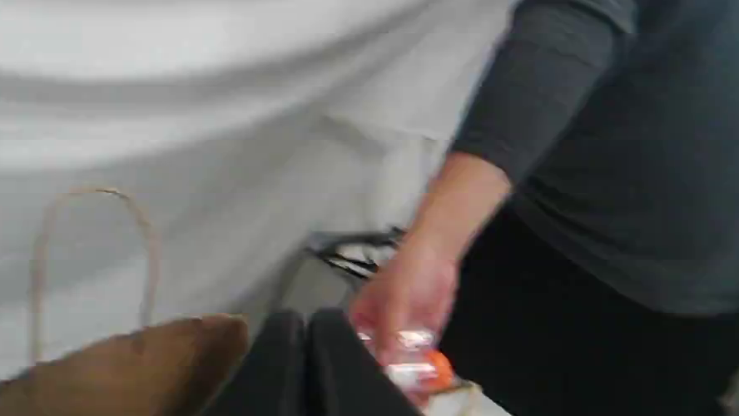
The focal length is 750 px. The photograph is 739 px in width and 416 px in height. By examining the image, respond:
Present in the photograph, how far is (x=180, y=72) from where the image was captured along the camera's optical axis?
45.37 inches

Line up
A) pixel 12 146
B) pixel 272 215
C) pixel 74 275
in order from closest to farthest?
pixel 12 146
pixel 74 275
pixel 272 215

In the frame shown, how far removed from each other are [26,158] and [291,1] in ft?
1.629

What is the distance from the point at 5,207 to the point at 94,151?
15.3 cm

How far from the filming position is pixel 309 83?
138.2 cm

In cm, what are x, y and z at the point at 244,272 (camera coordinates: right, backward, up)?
(-26.5, -157.4, -13.7)

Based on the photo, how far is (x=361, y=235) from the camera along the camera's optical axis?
1782mm

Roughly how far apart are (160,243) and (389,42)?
0.590 meters

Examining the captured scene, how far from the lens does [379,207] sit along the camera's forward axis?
1.789 m

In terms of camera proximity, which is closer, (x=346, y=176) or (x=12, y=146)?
(x=12, y=146)

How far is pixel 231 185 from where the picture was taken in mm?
1408

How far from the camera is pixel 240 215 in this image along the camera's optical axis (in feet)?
4.889

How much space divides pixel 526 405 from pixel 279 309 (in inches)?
28.81

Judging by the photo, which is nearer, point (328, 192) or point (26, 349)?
point (26, 349)

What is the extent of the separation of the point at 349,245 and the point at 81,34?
87.8 centimetres

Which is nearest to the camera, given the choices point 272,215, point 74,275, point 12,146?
point 12,146

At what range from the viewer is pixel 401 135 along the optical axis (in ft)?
5.555

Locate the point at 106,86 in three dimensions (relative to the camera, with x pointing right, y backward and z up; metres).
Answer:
(-0.389, -1.081, 0.180)

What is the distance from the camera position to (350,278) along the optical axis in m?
1.597

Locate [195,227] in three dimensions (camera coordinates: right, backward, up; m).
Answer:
(-0.330, -1.405, -0.038)

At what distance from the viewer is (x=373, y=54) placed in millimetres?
1470

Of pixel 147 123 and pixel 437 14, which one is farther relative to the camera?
pixel 437 14

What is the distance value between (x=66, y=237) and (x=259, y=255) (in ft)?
1.529
